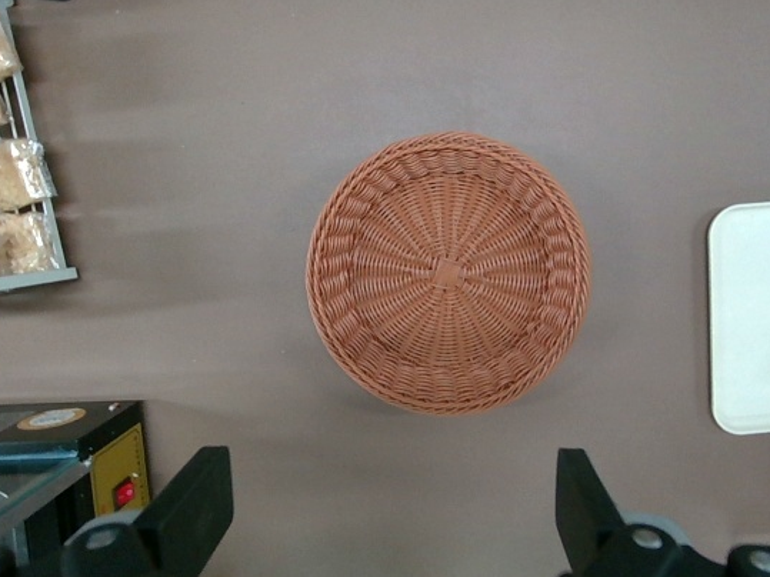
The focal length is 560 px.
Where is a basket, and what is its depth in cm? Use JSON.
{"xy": [450, 267], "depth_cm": 61.2}
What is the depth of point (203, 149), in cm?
61.2
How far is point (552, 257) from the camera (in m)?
0.60
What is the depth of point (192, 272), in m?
0.63
